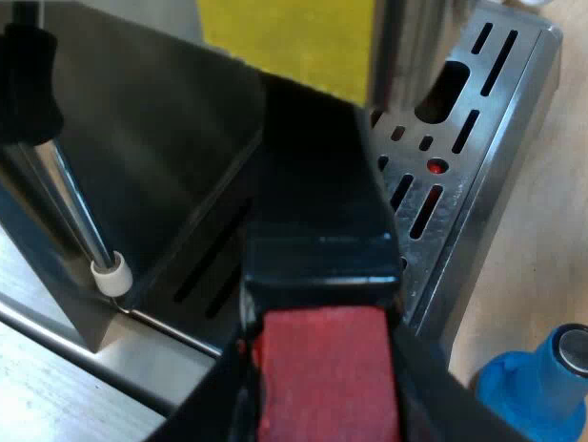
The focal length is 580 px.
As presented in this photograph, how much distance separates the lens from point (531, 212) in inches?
13.89

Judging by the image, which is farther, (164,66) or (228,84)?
(228,84)

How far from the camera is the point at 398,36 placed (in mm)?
75

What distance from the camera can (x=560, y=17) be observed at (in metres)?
0.479

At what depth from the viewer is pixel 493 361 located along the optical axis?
283 mm

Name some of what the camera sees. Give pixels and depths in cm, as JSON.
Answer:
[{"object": "yellow tag", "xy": [284, 34], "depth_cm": 7.9}, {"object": "slotted metal drip tray", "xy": [464, 174], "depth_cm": 29.7}, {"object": "blue tamper", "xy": [544, 384], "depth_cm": 23.5}]

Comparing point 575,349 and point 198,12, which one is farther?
point 575,349

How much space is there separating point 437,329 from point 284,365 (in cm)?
17.6

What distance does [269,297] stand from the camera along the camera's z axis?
0.293ft

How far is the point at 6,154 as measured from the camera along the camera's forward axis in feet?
0.545

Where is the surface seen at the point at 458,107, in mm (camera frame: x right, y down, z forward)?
(92, -63, 326)

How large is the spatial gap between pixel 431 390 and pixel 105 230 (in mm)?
159

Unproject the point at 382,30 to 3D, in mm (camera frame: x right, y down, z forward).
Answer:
(11, -24, 74)

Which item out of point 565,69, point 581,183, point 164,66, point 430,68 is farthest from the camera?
point 565,69

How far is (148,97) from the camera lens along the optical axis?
0.213m

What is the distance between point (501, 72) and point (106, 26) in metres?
0.246

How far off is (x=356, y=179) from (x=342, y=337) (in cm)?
3.0

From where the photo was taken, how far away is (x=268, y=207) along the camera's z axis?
98mm
